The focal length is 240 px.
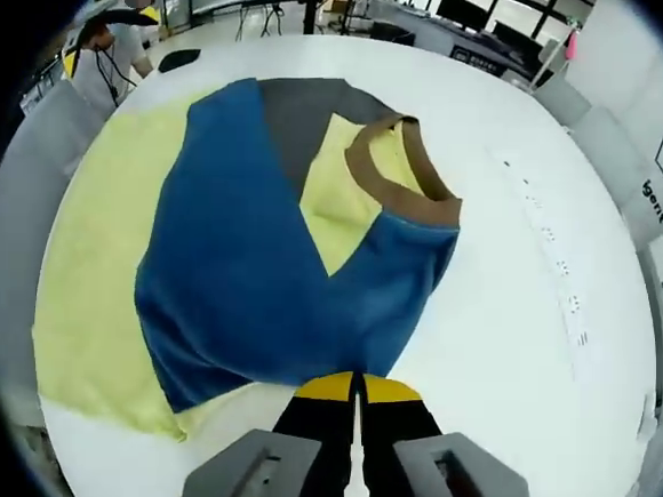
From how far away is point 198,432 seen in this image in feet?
0.31

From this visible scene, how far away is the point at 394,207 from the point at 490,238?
102 millimetres

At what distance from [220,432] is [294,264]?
0.11 meters

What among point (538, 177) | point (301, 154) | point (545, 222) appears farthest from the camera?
point (538, 177)

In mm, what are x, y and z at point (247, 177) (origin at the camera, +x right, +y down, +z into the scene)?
(-61, -52, 163)

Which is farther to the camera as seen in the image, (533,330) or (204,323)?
(533,330)

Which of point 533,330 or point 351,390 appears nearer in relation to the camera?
point 351,390

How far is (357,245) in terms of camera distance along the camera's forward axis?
0.476 ft

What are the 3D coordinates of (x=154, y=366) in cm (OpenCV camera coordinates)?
(-9.8, 6.1, 9.4)

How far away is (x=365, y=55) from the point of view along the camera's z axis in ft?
1.14

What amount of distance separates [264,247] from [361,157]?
96mm

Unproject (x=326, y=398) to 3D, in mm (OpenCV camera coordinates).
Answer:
(-3, 58, 81)

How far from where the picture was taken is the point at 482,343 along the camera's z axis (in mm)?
134

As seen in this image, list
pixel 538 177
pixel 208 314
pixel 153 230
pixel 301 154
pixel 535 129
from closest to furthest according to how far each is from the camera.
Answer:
pixel 208 314
pixel 153 230
pixel 301 154
pixel 538 177
pixel 535 129

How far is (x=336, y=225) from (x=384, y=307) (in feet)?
0.20

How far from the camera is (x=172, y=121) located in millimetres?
208

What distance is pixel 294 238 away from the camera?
141 millimetres

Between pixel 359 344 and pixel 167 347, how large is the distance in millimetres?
103

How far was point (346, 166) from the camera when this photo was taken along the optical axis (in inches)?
6.56

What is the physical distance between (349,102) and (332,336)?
23.3cm

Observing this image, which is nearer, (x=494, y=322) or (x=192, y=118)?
(x=494, y=322)

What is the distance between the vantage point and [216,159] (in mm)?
172

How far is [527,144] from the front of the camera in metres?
0.28
